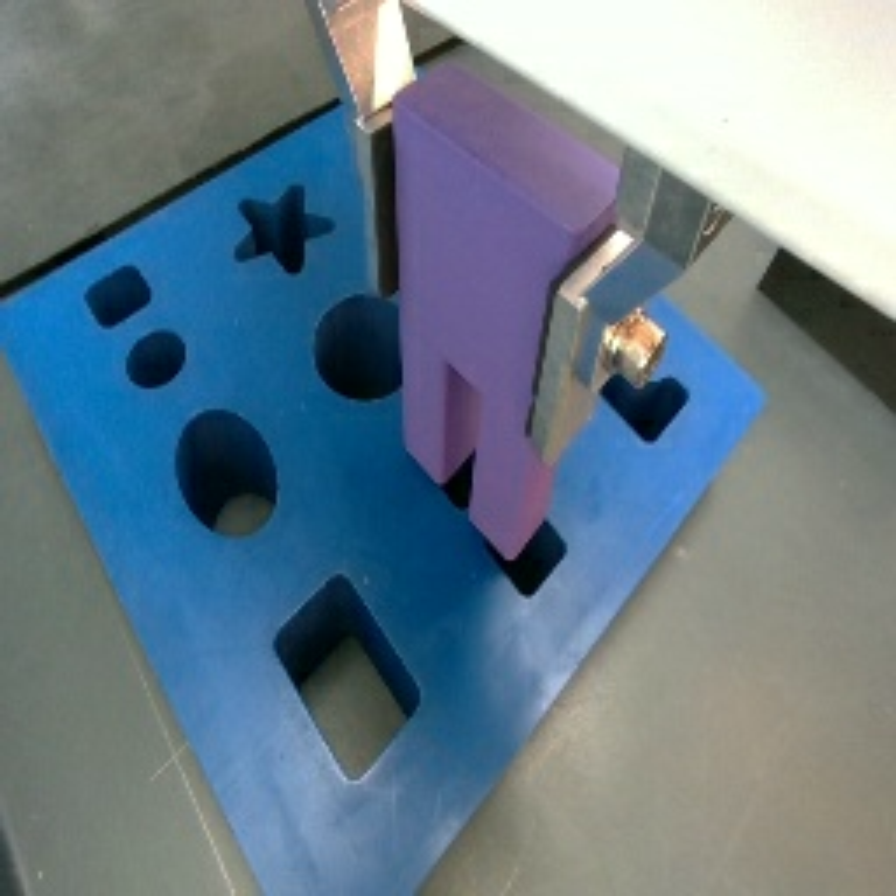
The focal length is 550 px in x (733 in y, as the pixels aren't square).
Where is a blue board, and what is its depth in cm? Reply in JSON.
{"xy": [134, 362], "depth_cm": 21.8}
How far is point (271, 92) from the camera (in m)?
0.341
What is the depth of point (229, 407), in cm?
20.8
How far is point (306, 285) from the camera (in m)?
0.236
